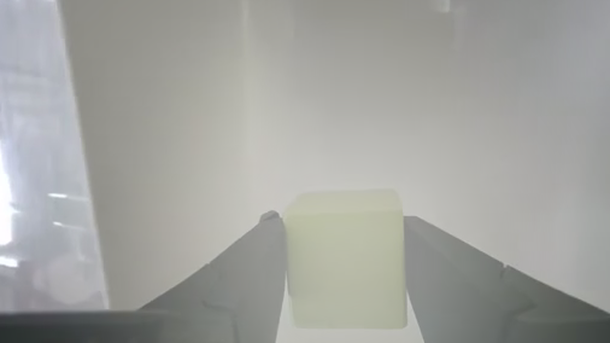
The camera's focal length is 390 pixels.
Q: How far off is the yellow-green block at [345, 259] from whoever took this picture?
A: approx. 9.6 cm
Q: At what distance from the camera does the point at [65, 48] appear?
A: approx. 17.4 cm
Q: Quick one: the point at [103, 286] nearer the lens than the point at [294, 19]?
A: no
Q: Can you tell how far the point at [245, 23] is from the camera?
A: approx. 15.8 cm
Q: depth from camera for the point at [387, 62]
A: approx. 15.2 cm
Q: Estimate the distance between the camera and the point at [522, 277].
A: approx. 7.0 cm
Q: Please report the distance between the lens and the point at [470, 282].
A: approx. 6.8 cm
